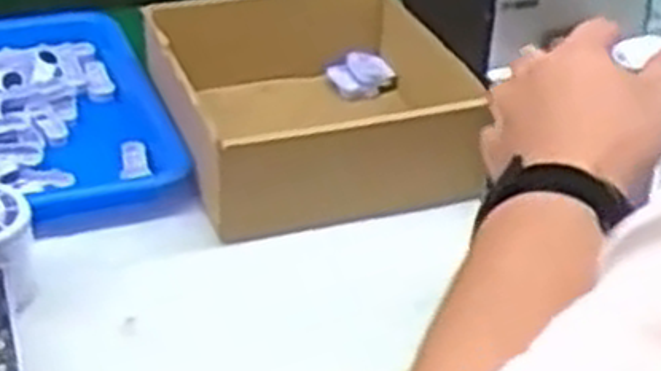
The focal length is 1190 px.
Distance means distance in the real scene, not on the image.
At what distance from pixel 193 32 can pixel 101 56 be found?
0.087m

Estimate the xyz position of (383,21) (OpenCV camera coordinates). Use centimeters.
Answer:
(3.9, -12.3, 88.7)

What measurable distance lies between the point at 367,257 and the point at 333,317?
49mm

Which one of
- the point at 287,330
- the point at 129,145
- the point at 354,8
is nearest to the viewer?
the point at 287,330

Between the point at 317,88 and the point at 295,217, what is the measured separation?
7.45 inches

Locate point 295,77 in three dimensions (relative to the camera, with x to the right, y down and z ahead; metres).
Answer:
(-0.027, -0.083, 0.913)

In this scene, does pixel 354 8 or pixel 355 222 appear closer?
pixel 355 222

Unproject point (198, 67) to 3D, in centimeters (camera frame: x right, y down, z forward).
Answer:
(-10.0, -8.9, 89.8)

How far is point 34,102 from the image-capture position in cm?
85.2

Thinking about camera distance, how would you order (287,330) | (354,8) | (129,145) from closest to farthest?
(287,330)
(129,145)
(354,8)

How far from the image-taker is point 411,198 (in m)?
0.765

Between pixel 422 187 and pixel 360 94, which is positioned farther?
pixel 360 94

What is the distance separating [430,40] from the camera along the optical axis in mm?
880

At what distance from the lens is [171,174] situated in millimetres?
762

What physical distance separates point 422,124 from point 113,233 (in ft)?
0.668

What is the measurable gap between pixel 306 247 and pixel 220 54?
0.214m

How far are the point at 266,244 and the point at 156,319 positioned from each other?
8.8cm

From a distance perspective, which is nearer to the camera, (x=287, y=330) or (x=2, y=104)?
(x=287, y=330)

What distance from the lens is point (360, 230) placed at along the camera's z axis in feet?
2.494

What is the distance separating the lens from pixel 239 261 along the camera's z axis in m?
0.729

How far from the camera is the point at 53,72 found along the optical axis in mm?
881

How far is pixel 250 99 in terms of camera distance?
0.912 metres

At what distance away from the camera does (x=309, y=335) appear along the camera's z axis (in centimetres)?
70.9
